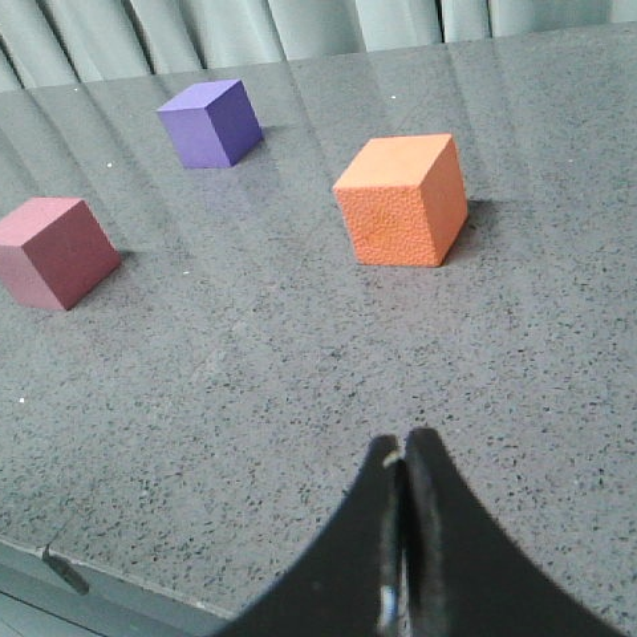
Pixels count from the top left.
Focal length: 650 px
Suppose the pink-red block at 51,251 and the orange block at 398,191 swapped positions. From the camera's view, which side of the pink-red block at 51,251 would the orange block at 398,191 sit on, right or left?
1: left
2: right
Answer:
1: left
If the purple cube at 210,120 and the orange block at 398,191 were lined up directly in front of the lens without changing how far each is from it, which would stay fully visible, the orange block at 398,191 or the purple cube at 210,120?
1: the orange block
2: the purple cube
Answer:
1: the orange block
A person stands across from the camera looking straight at it. To that person, is the pink-red block at 51,251 on the right or left side of the orange block at 398,191?
1: right
2: left
Answer:
1: right
Turn the image upside down: which of the pink-red block at 51,251 or the purple cube at 210,120 would now appear higher?
1: the purple cube
2: the pink-red block
Answer:
2: the pink-red block
If you crop this photo from the top edge downward, is the purple cube at 210,120 the last of the two to be cut away, compared with the pink-red block at 51,251?
1: no
2: yes
Answer:
1: no
With two side-by-side cameras at this spot, which would have the bigger pixel offset between views: the orange block at 398,191 or the purple cube at 210,120?
1: the orange block
2: the purple cube
Answer:
1: the orange block
